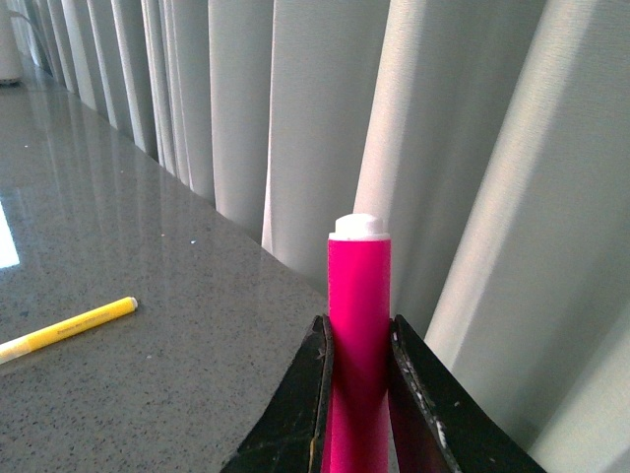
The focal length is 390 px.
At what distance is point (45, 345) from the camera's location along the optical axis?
1.195ft

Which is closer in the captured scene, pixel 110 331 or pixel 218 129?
pixel 110 331

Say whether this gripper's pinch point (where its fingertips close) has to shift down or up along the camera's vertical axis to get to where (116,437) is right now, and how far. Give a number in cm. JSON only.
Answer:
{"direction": "down", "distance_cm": 13.0}

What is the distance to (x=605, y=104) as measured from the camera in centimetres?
22.4

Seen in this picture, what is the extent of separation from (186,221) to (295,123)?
10.17 inches

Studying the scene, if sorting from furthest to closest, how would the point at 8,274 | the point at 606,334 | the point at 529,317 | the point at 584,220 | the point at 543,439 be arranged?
the point at 8,274 > the point at 543,439 > the point at 529,317 > the point at 606,334 > the point at 584,220

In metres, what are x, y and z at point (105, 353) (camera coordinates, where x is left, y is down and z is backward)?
(0.199, 0.106, -0.369)

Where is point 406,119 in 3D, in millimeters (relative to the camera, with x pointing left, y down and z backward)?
(-72, -97, -313)

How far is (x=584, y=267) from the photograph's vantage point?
291 millimetres

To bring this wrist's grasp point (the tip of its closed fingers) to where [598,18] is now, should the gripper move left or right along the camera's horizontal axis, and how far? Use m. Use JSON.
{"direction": "right", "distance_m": 0.137}

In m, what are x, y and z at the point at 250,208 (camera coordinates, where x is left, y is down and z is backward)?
(0.097, -0.049, -0.585)

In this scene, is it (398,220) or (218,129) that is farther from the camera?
(218,129)

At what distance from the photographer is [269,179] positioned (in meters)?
0.485

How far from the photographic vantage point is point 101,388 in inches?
13.28

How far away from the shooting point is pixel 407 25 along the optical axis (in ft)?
0.917

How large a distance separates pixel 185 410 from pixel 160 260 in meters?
0.226

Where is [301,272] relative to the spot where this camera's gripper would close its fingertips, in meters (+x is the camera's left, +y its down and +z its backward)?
(0.026, 0.019, -0.423)

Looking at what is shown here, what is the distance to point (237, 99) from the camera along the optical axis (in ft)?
1.621

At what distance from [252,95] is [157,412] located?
0.367 metres

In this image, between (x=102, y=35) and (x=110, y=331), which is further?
(x=102, y=35)

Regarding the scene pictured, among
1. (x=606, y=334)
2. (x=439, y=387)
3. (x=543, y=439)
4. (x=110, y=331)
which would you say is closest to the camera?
(x=439, y=387)

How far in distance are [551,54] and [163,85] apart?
1.870 feet

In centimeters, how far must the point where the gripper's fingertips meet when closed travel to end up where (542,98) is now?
20.4

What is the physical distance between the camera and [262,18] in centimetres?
43.3

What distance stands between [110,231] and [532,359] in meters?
0.532

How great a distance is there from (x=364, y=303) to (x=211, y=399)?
30.1 centimetres

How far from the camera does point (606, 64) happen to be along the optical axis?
0.695 ft
